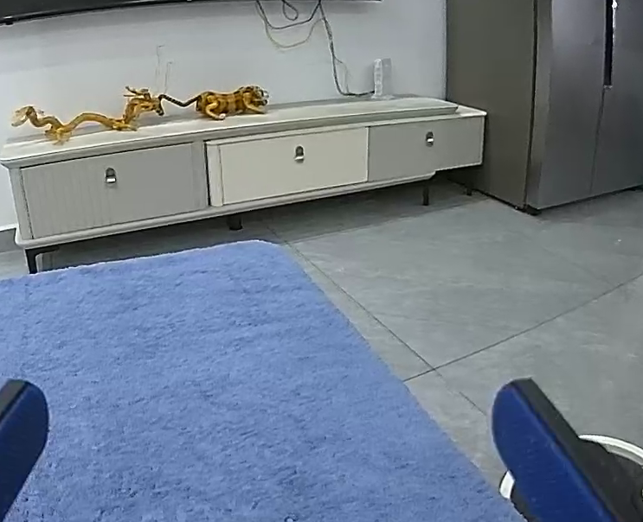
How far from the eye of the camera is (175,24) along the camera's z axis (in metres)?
1.674

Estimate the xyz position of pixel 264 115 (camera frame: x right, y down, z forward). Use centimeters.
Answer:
(-19.5, -50.5, 179.2)

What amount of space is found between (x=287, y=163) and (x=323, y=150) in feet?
0.457

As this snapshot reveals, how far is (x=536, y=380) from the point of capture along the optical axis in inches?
44.26

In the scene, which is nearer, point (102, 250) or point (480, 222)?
point (102, 250)

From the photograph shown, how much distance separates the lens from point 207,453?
1.098ft

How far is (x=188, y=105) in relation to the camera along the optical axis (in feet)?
5.693

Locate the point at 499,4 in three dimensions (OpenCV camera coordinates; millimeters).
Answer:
(737, -1008, 1871)

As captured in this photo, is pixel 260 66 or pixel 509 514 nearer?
pixel 509 514

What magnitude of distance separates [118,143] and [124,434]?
1.319 m

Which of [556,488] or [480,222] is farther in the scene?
[480,222]

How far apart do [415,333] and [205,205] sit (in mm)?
817

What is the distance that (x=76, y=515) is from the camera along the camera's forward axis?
27.5 cm

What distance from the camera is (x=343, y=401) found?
0.386m

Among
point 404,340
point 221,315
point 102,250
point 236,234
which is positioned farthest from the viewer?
point 236,234

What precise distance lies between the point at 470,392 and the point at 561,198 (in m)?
1.301

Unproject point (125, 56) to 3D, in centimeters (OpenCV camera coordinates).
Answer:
(-66.5, -69.8, 163.4)

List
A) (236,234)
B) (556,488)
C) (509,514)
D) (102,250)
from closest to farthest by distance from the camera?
(556,488) → (509,514) → (102,250) → (236,234)

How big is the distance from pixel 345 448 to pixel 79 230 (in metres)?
1.427

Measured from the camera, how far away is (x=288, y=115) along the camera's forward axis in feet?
5.936

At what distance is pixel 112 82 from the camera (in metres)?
1.650

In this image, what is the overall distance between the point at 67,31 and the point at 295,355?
1.586 meters

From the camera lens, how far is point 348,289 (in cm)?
151.7
